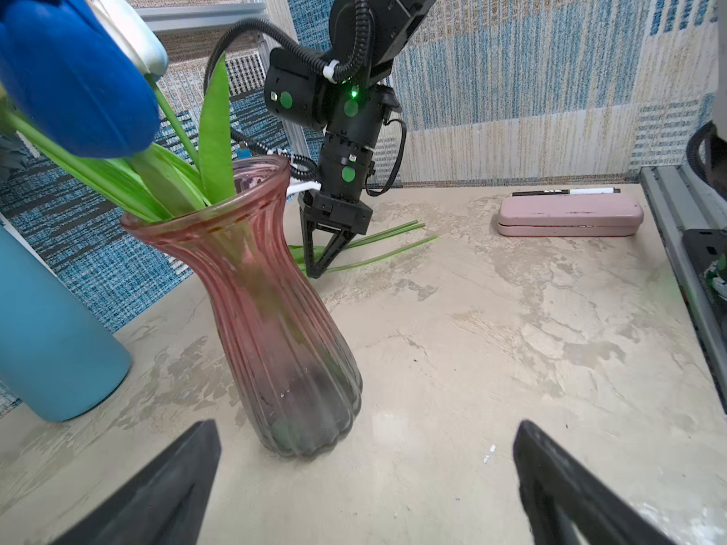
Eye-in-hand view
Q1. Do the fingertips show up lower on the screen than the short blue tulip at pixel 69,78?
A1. yes

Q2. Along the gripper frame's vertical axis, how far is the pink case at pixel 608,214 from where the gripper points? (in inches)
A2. down 1.4

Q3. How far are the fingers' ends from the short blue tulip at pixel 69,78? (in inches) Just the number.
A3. 4.9

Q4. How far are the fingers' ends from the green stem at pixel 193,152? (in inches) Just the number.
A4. 7.0

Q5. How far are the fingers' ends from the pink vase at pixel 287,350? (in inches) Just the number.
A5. 5.2

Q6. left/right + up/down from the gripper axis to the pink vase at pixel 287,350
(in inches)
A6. left 2.0, down 2.4

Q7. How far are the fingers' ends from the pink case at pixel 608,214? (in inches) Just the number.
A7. 17.7

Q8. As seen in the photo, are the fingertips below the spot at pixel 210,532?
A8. no

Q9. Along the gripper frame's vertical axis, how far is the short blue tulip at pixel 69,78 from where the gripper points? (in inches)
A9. up 3.6

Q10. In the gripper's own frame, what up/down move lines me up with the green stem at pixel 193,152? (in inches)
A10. up 2.4

